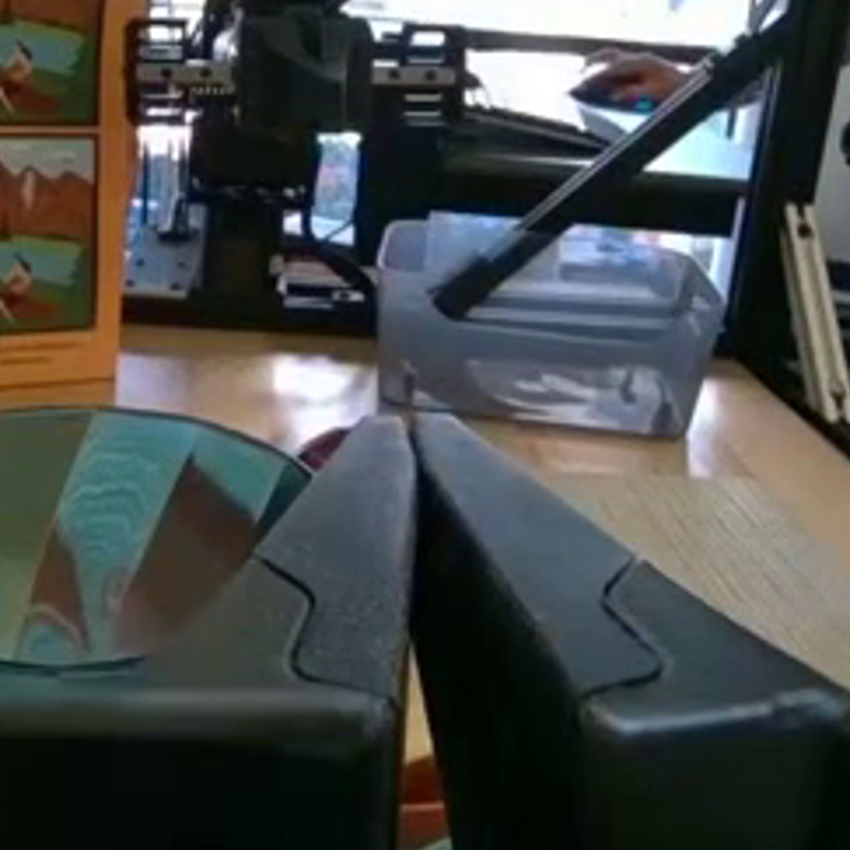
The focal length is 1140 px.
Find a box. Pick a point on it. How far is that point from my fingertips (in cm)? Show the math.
Where the fingertips would meet: pixel (399, 458), depth ≈ 11.0 cm
Box: pixel (582, 351), depth ≈ 64.2 cm
Forward = object depth - fingertip depth = 64.2 - 11.0 = 53.2 cm
Right of the fingertips ≈ 15.3 cm
Down from the fingertips ≈ 3.3 cm
Total distance = √(forward² + right² + down²) = √(53.2² + 15.3² + 3.3²) = 55.5 cm
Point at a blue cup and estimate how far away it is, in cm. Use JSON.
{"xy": [15, 547], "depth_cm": 22.3}
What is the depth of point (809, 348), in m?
0.724
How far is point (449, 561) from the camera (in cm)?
8.3
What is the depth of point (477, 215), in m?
1.136
